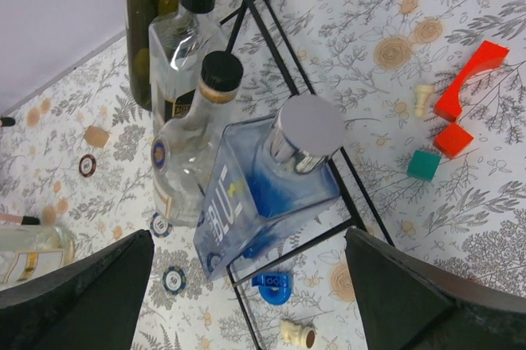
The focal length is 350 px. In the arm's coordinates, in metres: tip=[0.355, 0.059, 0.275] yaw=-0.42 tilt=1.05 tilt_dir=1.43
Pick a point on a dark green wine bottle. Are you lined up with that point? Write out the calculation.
Dark green wine bottle: pixel (135, 23)
Spot straight below the gripper: (354, 234)
Offset right in the picture ≈ -0.184 m
Offset up in the picture ≈ 0.218 m
Picture right, in the arm's axes = (cos(yaw), sin(yaw)) = (cos(-0.42), sin(-0.42)) = (0.913, -0.408)
Picture up, in the arm's axes = (-sin(yaw), cos(yaw)) = (0.408, 0.913)
Move = offset right × picture right + offset up × picture up = -0.184 × (0.913, -0.408) + 0.218 × (0.408, 0.913) = (-0.079, 0.274) m
New position = tip + move = (0.355, 0.059) + (-0.079, 0.274) = (0.276, 0.333) m
Distance to move = √((-0.079)² + 0.274²) = 0.285 m
Lined up (within 0.02 m)? 0.285 ≥ 0.02, so no
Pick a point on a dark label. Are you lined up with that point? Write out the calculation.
Dark label: pixel (178, 105)
Spot straight below the gripper: (354, 234)
Offset right in the picture ≈ -0.140 m
Offset up in the picture ≈ 0.128 m
Picture right, in the arm's axes = (cos(yaw), sin(yaw)) = (cos(-0.42), sin(-0.42)) = (0.913, -0.408)
Picture up, in the arm's axes = (-sin(yaw), cos(yaw)) = (0.408, 0.913)
Move = offset right × picture right + offset up × picture up = -0.140 × (0.913, -0.408) + 0.128 × (0.408, 0.913) = (-0.076, 0.174) m
New position = tip + move = (0.355, 0.059) + (-0.076, 0.174) = (0.279, 0.233) m
Distance to move = √((-0.076)² + 0.174²) = 0.190 m
Lined up (within 0.02 m)? 0.190 ≥ 0.02, so no
